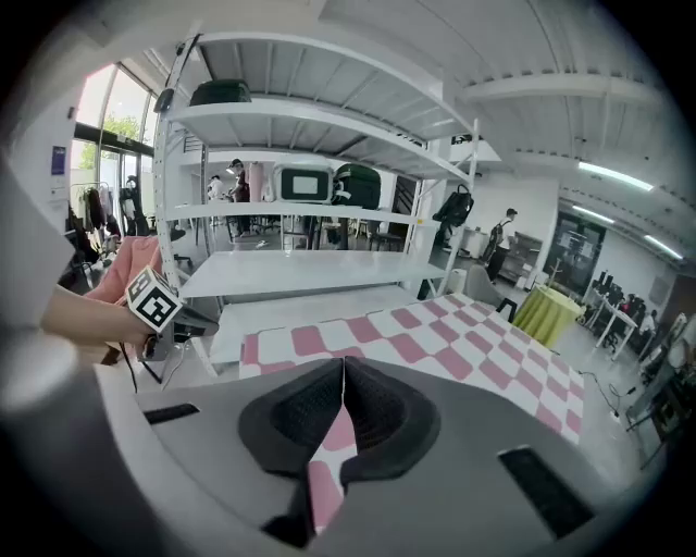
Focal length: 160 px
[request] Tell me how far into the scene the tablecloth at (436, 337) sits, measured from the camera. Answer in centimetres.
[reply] 38.3
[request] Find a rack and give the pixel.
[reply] (314, 196)
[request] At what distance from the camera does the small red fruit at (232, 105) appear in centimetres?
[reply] No small red fruit visible
